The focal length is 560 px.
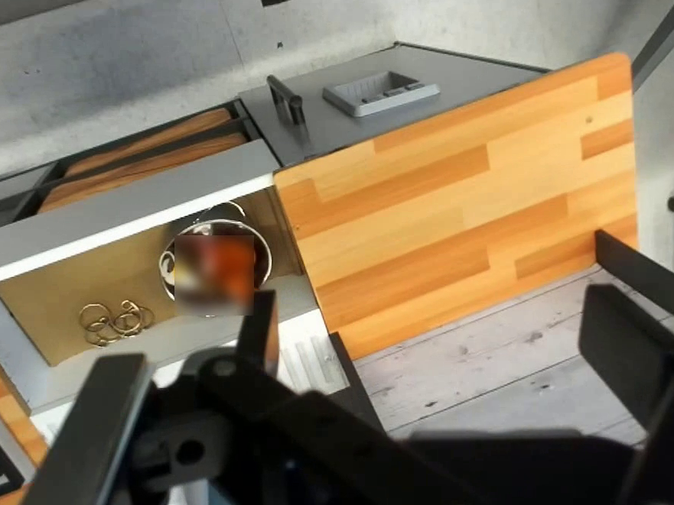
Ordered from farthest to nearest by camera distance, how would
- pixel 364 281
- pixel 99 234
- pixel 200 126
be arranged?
pixel 200 126
pixel 364 281
pixel 99 234

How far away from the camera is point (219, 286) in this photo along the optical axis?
63.2 centimetres

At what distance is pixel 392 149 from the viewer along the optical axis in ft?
1.856

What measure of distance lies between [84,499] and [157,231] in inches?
22.68

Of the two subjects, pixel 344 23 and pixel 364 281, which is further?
pixel 344 23

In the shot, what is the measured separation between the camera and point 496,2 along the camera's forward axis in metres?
1.085

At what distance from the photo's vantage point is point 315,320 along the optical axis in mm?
627

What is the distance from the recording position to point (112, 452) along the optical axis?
0.284 feet

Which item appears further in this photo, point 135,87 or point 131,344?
point 135,87

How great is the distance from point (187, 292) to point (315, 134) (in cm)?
22.7

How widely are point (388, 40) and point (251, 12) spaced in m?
0.261

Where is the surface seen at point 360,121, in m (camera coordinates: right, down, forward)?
(0.027, -0.148, 0.634)

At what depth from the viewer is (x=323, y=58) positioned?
3.442 feet

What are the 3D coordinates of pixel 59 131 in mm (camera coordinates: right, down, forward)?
(-493, -216, 996)

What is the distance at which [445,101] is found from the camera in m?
0.621

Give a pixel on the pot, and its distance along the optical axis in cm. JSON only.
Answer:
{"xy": [264, 258], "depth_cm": 64.1}

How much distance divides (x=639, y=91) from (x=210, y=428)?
1.428m

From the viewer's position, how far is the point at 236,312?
2.134 ft
